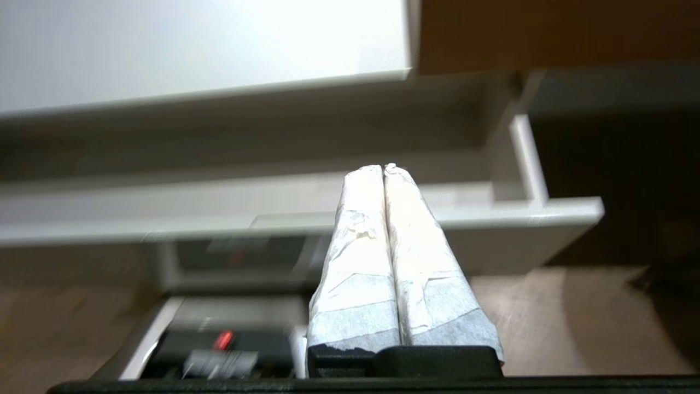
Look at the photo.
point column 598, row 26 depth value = 35 centimeters.
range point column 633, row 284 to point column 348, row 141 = 73 centimeters.
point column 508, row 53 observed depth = 38 centimeters.
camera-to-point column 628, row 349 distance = 74 centimeters.
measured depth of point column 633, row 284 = 80 centimeters.
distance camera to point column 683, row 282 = 78 centimeters.
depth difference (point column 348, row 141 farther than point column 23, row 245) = 23 centimeters.
